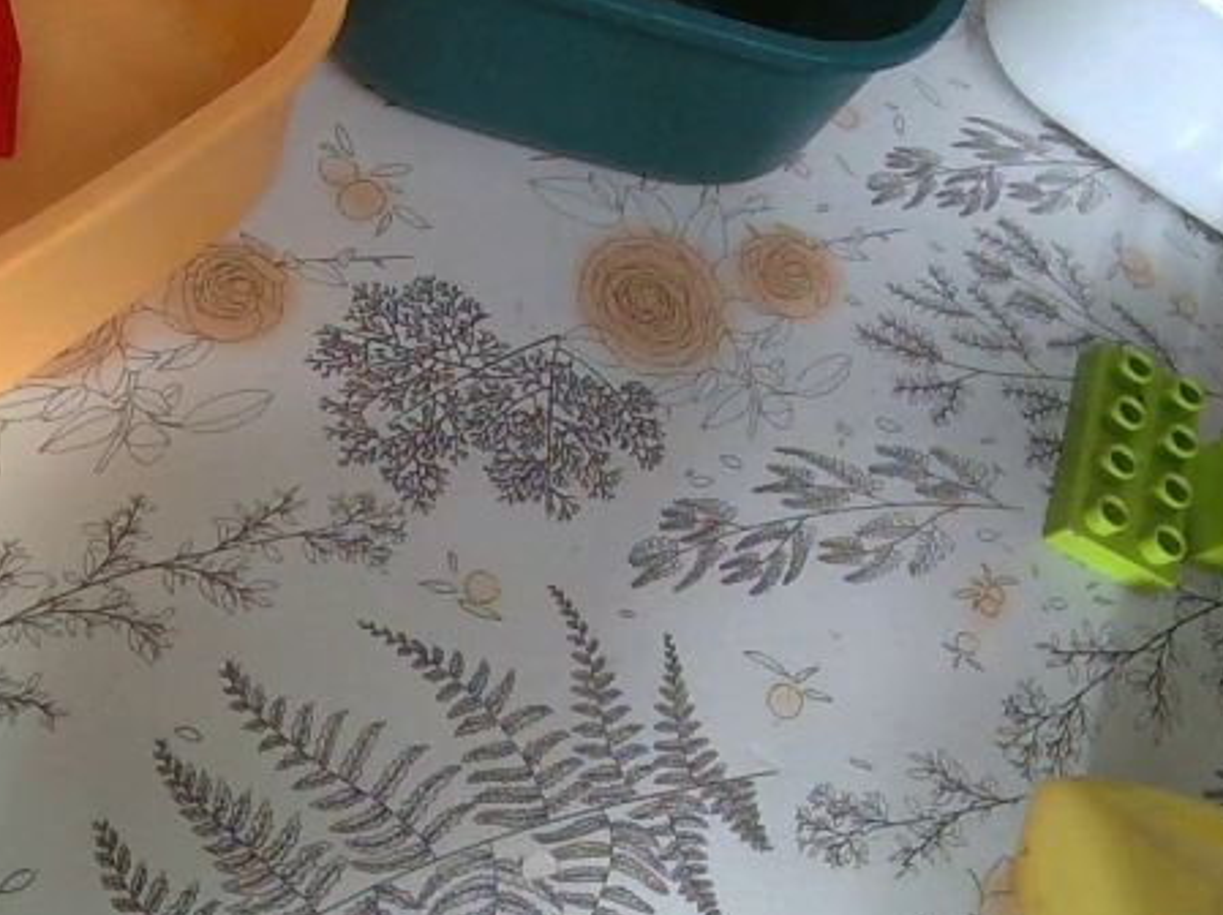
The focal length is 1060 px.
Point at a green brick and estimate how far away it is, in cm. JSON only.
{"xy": [1120, 496], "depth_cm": 26.9}
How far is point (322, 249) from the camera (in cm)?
25.7
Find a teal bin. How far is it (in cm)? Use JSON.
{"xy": [486, 39], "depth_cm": 23.9}
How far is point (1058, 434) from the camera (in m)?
0.286
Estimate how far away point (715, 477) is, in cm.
25.6
